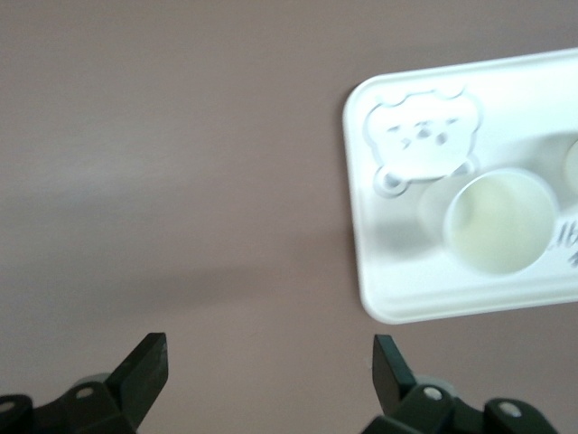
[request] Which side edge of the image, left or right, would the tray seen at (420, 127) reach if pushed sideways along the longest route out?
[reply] left
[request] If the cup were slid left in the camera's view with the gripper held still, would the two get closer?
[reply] yes
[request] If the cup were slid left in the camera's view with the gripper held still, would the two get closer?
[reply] yes
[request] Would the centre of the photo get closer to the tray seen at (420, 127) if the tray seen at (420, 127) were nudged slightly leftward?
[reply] yes
